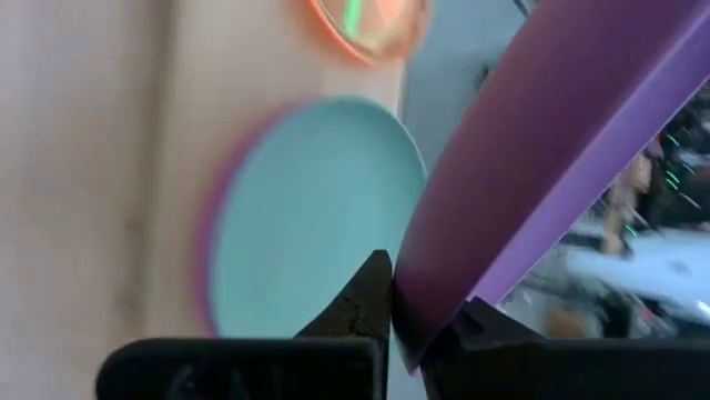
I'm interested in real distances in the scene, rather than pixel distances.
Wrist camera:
How far is point (168, 247) away from point (362, 275)? Roughly is fine.
=> 144 mm
Point (493, 23) from point (436, 103), distance? Roughly is fine.
=> 916 mm
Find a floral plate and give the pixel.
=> No floral plate visible
Give a pixel on the teal plate, and its distance along the optical axis in millimeters.
=> (312, 211), 238 mm
